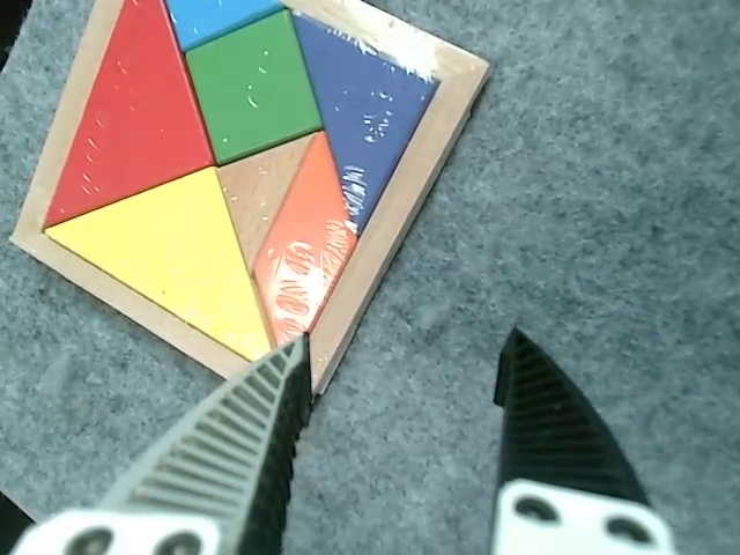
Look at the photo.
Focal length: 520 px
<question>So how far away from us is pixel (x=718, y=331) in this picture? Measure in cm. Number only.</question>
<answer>13.9</answer>
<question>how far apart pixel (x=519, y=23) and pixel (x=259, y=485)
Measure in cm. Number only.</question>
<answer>12.8</answer>
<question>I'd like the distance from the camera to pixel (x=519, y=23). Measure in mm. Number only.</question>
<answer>140</answer>
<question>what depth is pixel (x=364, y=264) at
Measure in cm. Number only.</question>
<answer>15.0</answer>
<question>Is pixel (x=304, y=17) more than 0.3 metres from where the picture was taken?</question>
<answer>no</answer>
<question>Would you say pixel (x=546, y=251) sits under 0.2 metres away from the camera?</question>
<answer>yes</answer>
